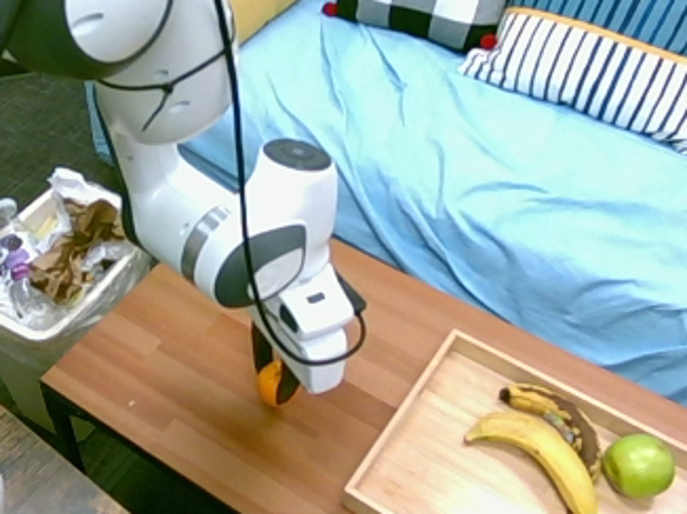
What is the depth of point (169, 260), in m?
0.82
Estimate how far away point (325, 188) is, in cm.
81.1
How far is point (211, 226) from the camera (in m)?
0.79
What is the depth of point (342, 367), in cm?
91.1
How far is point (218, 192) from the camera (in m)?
0.82
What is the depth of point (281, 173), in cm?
79.7
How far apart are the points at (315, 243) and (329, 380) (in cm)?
18.0
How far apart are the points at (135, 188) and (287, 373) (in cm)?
32.6
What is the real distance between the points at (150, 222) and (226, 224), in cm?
7.8
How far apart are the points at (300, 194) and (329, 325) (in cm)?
15.3
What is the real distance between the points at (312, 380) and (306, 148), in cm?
25.1
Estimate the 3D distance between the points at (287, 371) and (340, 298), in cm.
14.2
